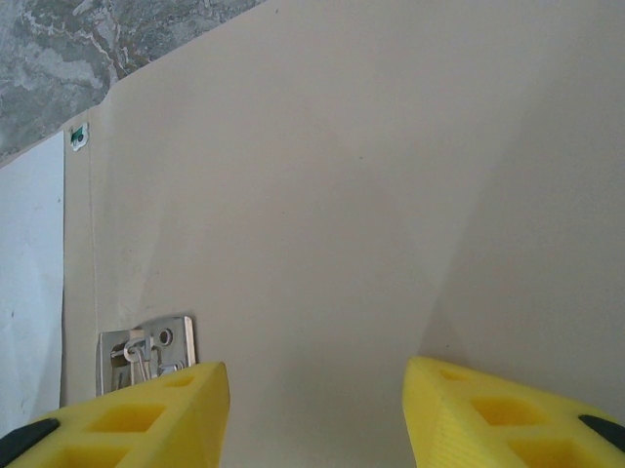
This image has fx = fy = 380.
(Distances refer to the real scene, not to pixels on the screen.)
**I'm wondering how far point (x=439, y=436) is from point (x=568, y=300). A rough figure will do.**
41 millimeters

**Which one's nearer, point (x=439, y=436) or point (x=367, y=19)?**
point (x=439, y=436)

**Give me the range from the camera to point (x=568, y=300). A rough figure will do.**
83 millimeters

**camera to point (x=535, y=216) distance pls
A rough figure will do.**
88 millimeters

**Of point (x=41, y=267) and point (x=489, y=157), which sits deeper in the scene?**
point (x=41, y=267)

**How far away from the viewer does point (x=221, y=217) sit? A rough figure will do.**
131 millimeters

